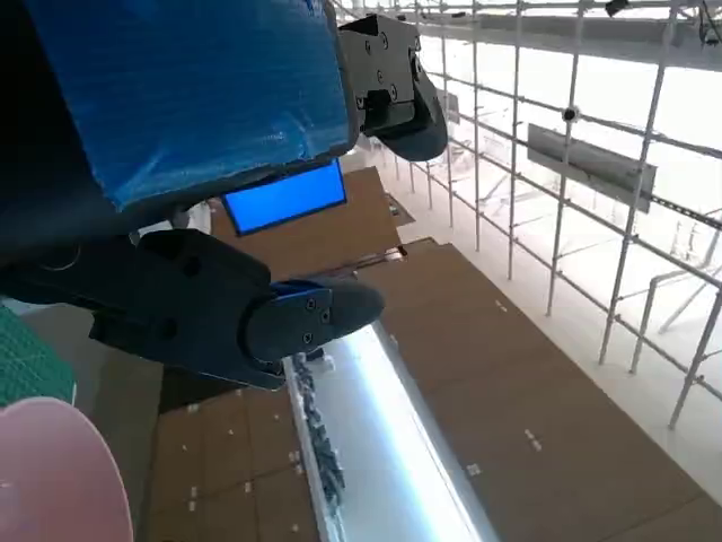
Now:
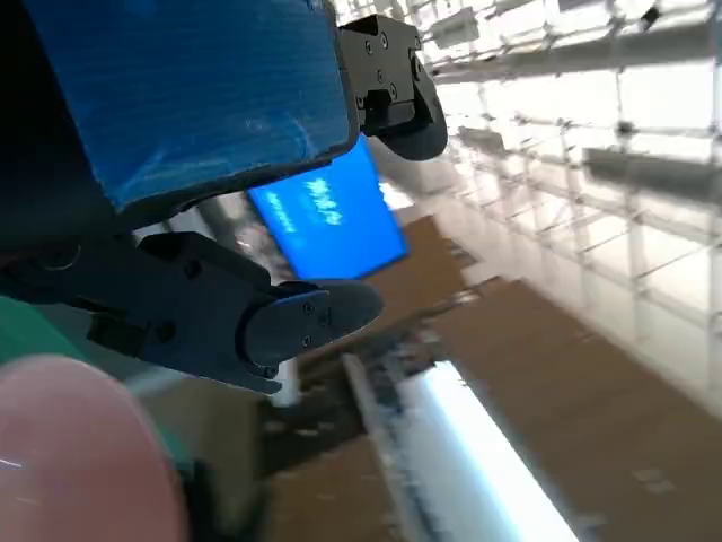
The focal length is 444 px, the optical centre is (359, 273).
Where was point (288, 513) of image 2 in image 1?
[194, 445]
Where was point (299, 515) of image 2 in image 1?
[206, 448]
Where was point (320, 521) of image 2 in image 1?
[227, 454]
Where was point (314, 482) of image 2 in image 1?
[224, 417]
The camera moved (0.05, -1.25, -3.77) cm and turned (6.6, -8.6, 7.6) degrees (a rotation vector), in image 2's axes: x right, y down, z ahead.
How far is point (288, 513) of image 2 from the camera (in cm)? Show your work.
In image 1: (194, 445)
Lens distortion: small
With the camera's turn undone = (194, 445) rotated by (-6.6, 8.6, -7.6) degrees = (287, 515)
Parallax in y = 515 - 513 = 2 px, too small to triangulate
Depth by eye ≈ 235.5 cm
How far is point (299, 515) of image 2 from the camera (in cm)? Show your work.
In image 1: (206, 448)
Lens distortion: small
With the camera's turn undone = (206, 448) rotated by (-6.6, 8.6, -7.6) degrees = (299, 517)
Parallax in y = 517 - 515 = 2 px, too small to triangulate
Depth by eye ≈ 232.6 cm
